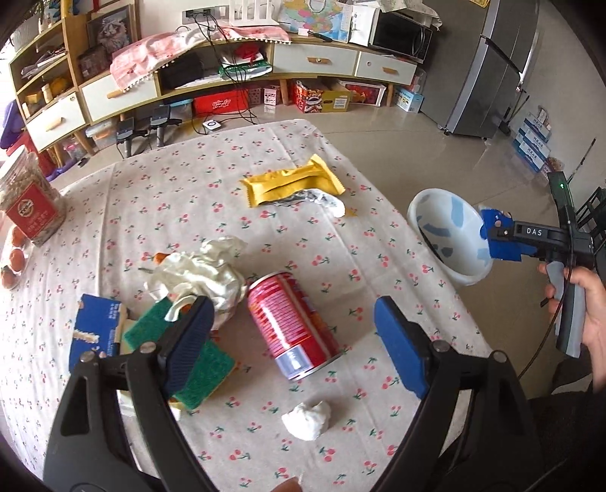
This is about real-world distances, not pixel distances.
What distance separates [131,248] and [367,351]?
29.2 cm

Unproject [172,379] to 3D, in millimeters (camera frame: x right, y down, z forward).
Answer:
(-41, 48, 61)

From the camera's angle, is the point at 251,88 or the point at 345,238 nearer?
the point at 345,238

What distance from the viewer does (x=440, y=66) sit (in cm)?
100.4

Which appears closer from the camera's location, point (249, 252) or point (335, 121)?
point (249, 252)

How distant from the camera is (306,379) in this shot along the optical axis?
183 mm

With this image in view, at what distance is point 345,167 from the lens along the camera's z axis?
360 mm

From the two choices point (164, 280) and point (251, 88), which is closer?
point (164, 280)

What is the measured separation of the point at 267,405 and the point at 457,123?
5.691 feet

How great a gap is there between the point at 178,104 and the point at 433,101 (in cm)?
161.1

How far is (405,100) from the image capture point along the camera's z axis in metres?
1.313

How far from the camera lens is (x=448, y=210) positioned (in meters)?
0.389

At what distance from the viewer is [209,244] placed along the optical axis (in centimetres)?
20.4

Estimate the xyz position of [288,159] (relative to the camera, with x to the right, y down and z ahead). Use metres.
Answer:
(-0.007, -0.121, 0.344)

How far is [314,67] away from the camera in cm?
95.4

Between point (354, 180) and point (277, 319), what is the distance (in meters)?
0.254

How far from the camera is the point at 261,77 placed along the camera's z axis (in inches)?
35.97
